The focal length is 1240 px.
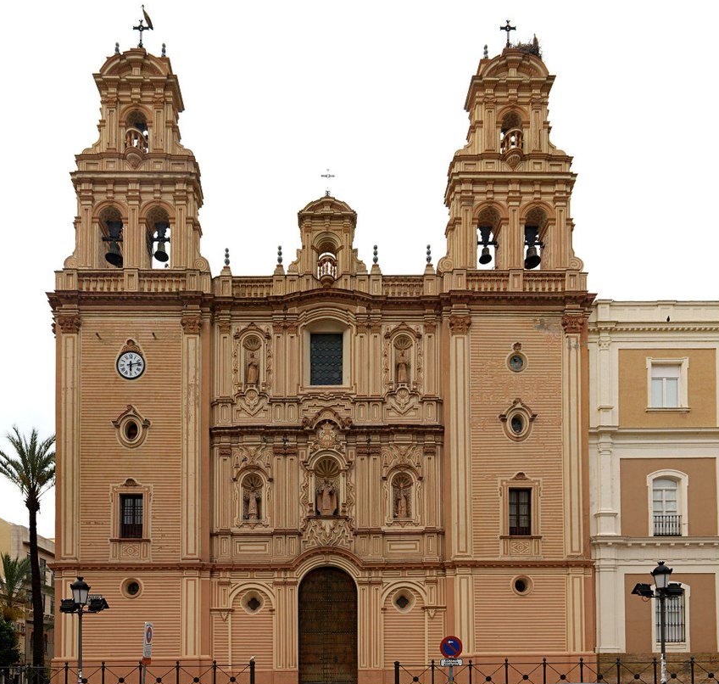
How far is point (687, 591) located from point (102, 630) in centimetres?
1880

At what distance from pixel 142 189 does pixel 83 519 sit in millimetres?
11227

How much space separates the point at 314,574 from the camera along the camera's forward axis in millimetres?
40024

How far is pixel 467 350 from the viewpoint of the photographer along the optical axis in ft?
134

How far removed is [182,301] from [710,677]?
19.9 m

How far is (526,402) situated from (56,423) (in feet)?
50.5

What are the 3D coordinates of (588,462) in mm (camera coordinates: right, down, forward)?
(7475, 3955, 40640)

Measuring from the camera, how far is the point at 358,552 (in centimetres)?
3994

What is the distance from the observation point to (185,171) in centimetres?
4200

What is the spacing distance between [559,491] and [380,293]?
8751mm

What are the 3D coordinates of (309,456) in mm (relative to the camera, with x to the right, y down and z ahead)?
(-1621, 3754, 40374)

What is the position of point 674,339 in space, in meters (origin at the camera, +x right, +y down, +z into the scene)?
(10.50, -0.07, 41.53)

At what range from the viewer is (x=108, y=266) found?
41.7 meters

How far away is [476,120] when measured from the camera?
1708 inches

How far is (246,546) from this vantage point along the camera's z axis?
131 feet

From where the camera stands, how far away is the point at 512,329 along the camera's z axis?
41.2 meters

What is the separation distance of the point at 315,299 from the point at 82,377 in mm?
8092

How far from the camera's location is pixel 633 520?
40.6 metres
